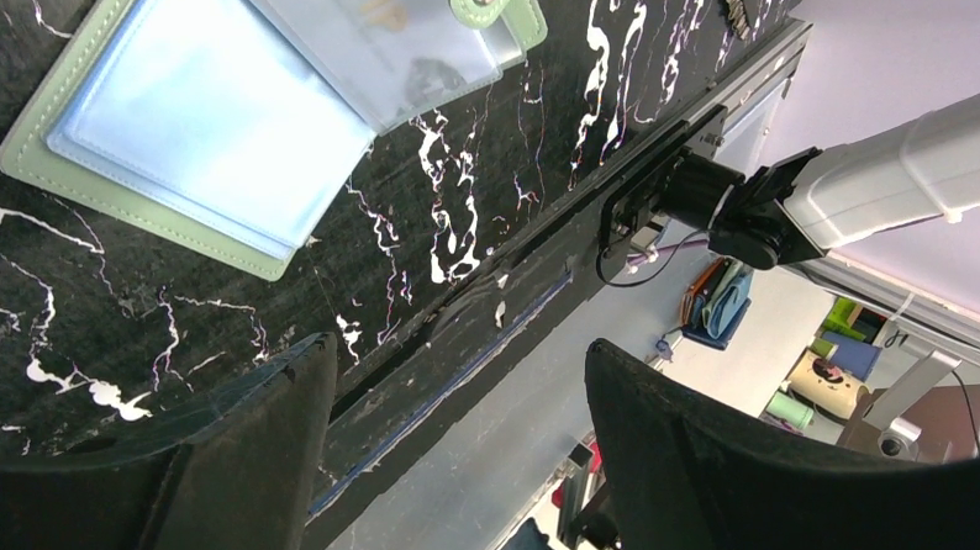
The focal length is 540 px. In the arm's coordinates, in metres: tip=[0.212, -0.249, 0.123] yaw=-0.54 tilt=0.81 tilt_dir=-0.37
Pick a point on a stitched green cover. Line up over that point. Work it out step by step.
Stitched green cover: at (27, 160)
Spot straight below the gripper: (271, 201)
Error right in the image: about -0.061 m
Error up in the image: about 0.041 m
Image right, in the arm's axes = (cos(yaw), sin(yaw)) = (cos(-0.54), sin(-0.54)) = (0.858, -0.514)
Image up, in the arm's axes = (-sin(yaw), cos(yaw)) = (0.514, 0.858)
Move = error right * image right + error up * image up = -0.061 * (0.858, -0.514) + 0.041 * (0.514, 0.858) = (-0.031, 0.067) m
Target = tip + move = (0.212, -0.249) + (-0.031, 0.067) = (0.181, -0.182) m
Distance to move = sqrt((-0.031)^2 + 0.067^2) = 0.074 m
Lined up before moving (within 0.02 m)? 0.074 >= 0.02, so no
